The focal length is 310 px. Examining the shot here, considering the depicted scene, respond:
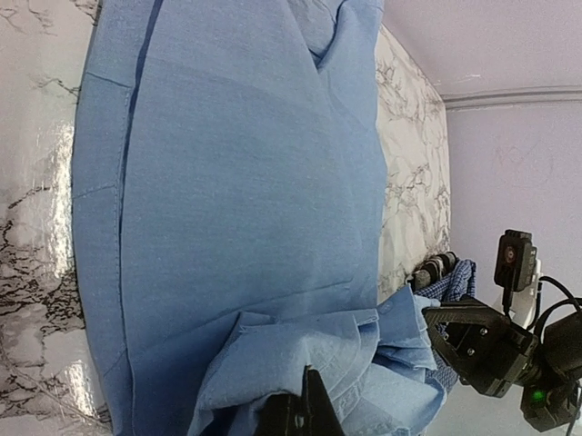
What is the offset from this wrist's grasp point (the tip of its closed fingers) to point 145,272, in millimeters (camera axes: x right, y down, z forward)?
(-65, -32, 26)

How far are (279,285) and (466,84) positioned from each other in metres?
0.63

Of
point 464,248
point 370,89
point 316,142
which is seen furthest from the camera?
point 464,248

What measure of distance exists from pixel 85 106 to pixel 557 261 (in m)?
0.78

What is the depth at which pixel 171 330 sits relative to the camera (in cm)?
12.8

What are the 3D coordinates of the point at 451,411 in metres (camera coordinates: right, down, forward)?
(0.408, 0.493, 0.634)

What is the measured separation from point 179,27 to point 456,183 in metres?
0.69

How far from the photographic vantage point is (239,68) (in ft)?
0.46

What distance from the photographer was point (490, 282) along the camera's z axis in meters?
0.60

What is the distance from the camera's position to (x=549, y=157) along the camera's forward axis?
0.51 meters

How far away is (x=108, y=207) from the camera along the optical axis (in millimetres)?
108

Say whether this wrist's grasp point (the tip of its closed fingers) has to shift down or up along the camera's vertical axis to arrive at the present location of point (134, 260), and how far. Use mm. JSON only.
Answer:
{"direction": "up", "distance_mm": 38}

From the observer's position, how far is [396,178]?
1.170 feet

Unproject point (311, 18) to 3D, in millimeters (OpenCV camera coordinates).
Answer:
(11, -149, 188)

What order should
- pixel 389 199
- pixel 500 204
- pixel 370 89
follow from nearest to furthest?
pixel 370 89, pixel 389 199, pixel 500 204

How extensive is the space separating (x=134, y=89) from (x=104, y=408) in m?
0.15

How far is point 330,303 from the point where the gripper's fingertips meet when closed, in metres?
0.13

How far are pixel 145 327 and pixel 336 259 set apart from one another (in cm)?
13.6

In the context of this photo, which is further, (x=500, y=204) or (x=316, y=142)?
(x=500, y=204)

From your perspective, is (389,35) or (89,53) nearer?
(89,53)

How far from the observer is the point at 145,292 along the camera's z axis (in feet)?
0.39

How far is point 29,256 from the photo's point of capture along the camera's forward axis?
0.09 m

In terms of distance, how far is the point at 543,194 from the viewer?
0.52 meters

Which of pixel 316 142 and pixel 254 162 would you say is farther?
pixel 316 142

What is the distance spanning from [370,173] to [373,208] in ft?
0.11

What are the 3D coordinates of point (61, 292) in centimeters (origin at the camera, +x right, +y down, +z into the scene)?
(-9.9, 2.8, 10.0)

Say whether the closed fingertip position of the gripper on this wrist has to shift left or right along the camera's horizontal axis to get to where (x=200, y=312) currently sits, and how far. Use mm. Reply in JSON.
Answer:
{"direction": "left", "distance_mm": 47}
